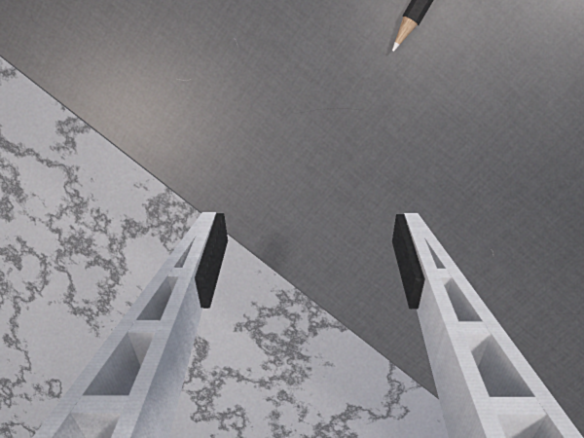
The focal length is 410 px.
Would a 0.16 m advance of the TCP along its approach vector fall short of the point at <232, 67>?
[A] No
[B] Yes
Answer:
A
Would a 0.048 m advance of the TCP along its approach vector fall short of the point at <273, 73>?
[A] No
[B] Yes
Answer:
B
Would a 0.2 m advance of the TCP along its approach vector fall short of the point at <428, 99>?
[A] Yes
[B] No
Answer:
B
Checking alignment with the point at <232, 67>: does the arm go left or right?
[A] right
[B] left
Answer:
B
